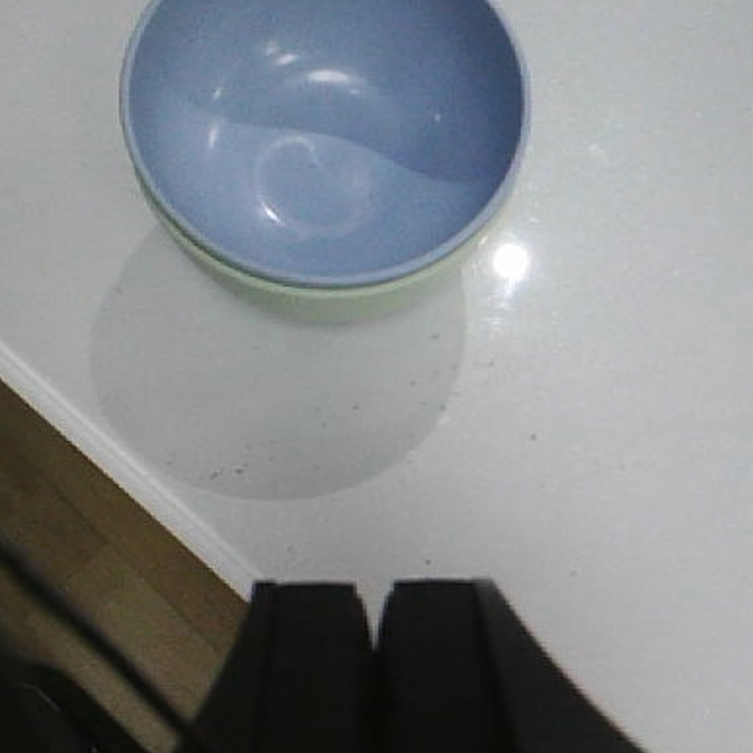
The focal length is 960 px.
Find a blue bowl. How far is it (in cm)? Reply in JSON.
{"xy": [326, 100], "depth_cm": 37.7}
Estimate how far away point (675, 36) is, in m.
0.430
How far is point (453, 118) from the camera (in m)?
0.359
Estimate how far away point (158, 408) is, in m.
0.352
